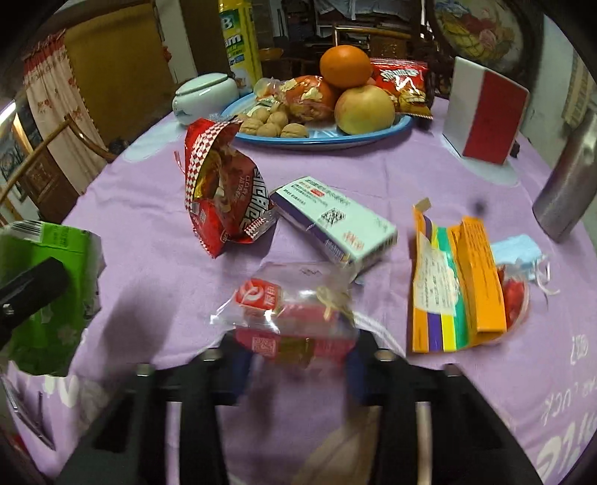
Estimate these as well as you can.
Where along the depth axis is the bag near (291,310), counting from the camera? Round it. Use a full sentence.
The z-distance from the camera to the bag near (291,310) is 3 inches.
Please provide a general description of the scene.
A gripper is positioned over a table covered with a purple cloth, with a clear and red plastic package between its jaws. Various packets and boxes are spread across the table, and a plate of fruit and other food stands towards the back. Furniture and a curtain are visible in the background of the room.
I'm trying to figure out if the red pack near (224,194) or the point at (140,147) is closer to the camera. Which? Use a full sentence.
Of the red pack near (224,194) and the point at (140,147), the shallower in depth is the red pack near (224,194).
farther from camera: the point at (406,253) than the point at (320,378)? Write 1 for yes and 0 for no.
1
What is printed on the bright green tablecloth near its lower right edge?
The tablecloth is purple rather than green, and it has white lettering near its lower right edge.
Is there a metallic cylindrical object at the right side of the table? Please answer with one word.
Yes
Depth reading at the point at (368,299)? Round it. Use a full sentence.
Relative to the camera, the point at (368,299) sits at a depth of 6 inches.
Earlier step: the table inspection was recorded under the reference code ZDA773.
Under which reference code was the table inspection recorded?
Reference code ZDA773
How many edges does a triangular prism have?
A triangular prism has nine edges.
